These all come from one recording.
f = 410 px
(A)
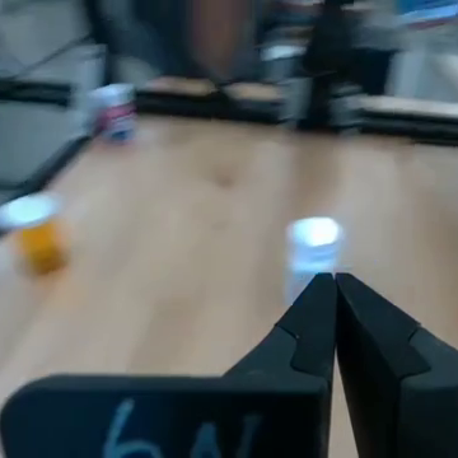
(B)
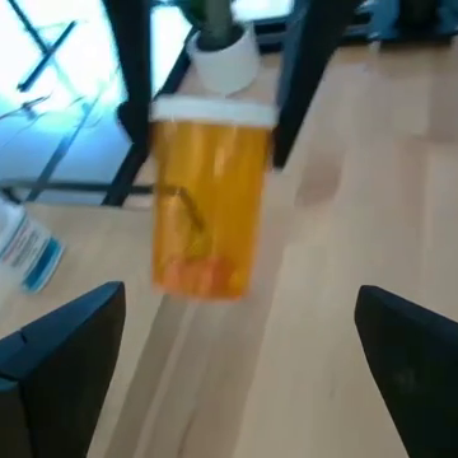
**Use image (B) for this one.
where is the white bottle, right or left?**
left

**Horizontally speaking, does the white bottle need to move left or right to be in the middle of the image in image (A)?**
left

